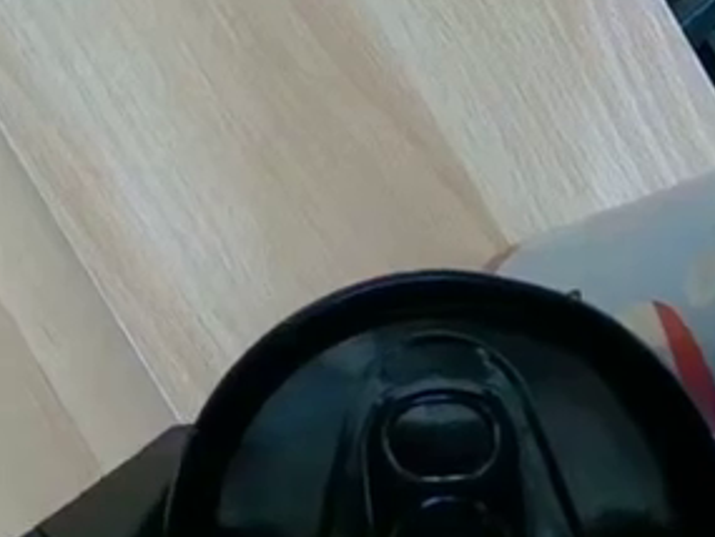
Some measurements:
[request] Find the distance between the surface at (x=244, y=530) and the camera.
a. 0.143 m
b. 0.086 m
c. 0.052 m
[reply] b
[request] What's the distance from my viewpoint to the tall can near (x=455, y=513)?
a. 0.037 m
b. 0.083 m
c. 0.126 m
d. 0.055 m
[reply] b
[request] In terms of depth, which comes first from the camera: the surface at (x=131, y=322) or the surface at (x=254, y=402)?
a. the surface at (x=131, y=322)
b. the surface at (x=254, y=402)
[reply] b
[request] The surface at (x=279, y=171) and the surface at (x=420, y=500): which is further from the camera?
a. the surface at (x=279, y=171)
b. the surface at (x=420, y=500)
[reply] a
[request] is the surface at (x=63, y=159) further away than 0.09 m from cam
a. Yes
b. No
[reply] a
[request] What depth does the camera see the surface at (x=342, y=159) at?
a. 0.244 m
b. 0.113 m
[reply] a
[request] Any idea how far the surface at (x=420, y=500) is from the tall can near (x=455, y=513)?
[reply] 0.004 m
